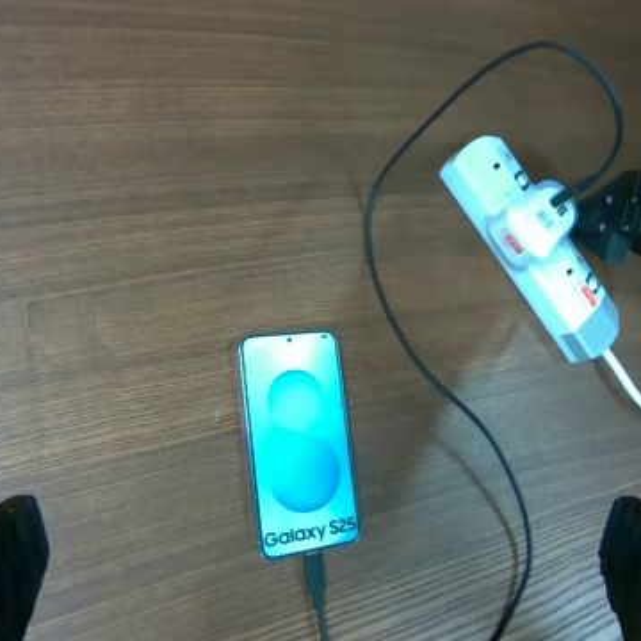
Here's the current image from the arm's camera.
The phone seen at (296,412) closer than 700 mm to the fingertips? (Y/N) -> Y
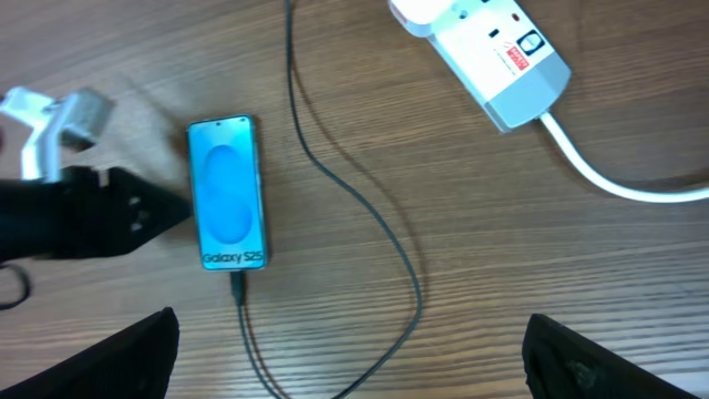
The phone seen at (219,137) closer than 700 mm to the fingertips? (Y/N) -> Y
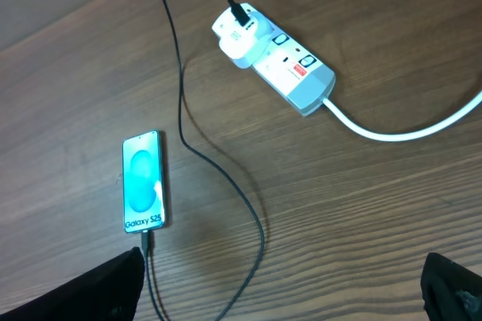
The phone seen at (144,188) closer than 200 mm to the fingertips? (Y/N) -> N
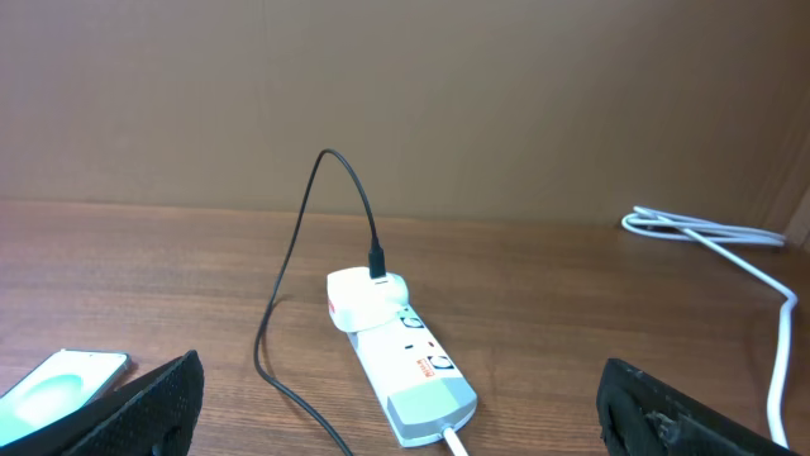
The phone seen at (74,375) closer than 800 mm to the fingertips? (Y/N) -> Y
